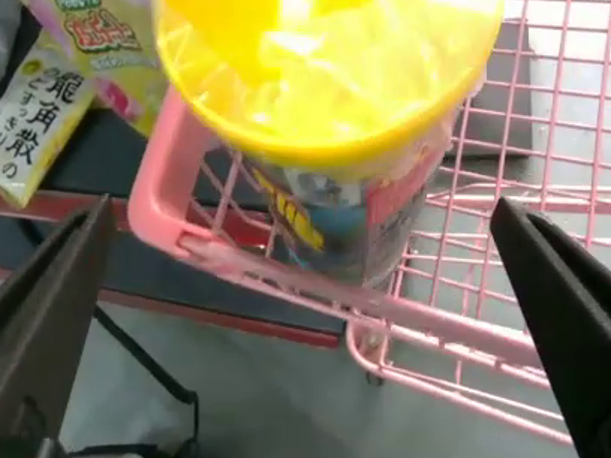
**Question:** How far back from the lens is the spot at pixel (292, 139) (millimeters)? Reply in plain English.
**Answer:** The camera depth at the spot at pixel (292, 139) is 88 mm.

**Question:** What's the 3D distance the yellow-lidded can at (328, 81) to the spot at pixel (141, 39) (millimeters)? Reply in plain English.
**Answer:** Going straight from the yellow-lidded can at (328, 81) to the spot at pixel (141, 39) covers 300 mm.

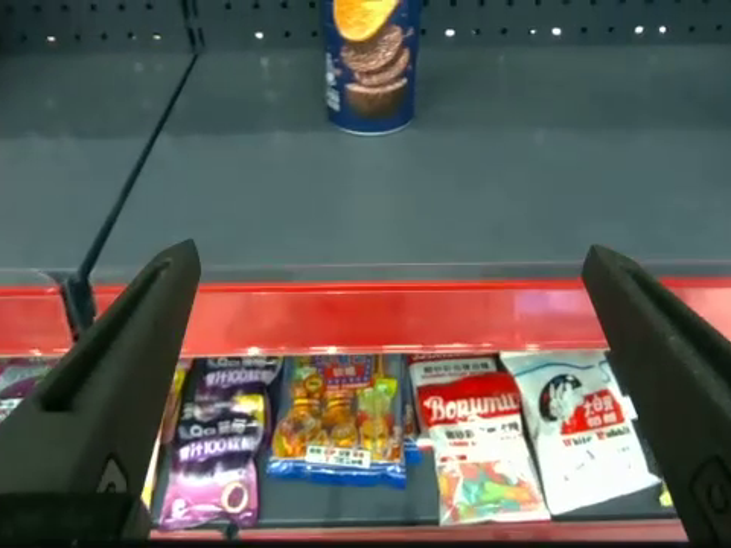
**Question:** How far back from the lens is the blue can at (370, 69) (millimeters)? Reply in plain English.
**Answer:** The camera depth at the blue can at (370, 69) is 319 mm.

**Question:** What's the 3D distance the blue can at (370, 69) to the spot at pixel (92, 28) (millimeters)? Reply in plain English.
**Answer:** Going straight from the blue can at (370, 69) to the spot at pixel (92, 28) covers 300 mm.

